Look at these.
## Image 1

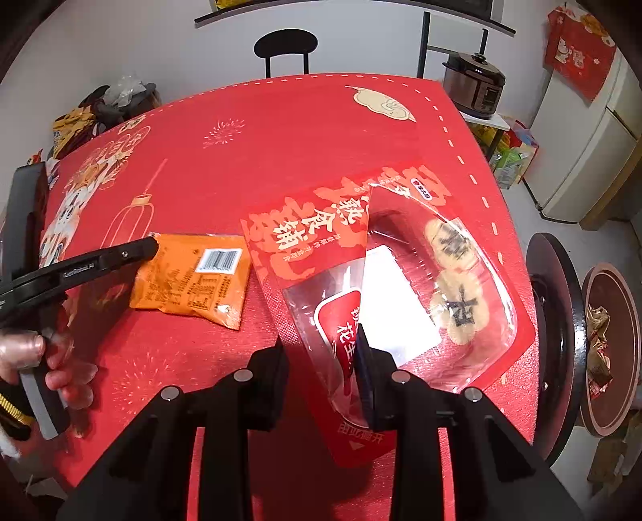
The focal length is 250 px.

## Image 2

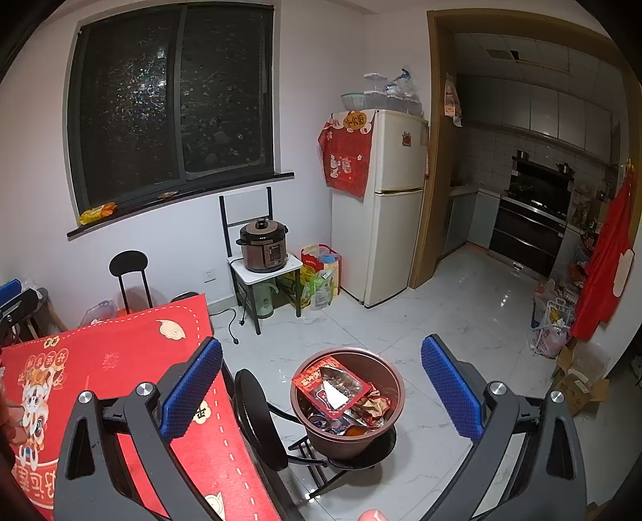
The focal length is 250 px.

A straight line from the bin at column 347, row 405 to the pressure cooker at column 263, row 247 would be 1016 millimeters long.
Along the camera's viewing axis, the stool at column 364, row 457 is 557 millimeters out.
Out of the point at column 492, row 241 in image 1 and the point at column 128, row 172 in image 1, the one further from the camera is the point at column 128, row 172 in image 1.
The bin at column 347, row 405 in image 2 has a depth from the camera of 469 millimeters.
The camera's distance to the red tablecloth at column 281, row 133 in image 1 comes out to 271 millimeters.
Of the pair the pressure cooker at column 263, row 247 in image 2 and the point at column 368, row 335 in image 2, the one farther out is the point at column 368, row 335 in image 2.
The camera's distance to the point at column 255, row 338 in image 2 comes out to 1542 millimeters.
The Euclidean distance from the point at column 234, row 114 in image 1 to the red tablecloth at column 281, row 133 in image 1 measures 115 millimeters.
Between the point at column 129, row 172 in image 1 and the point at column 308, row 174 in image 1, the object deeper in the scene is the point at column 129, row 172 in image 1.
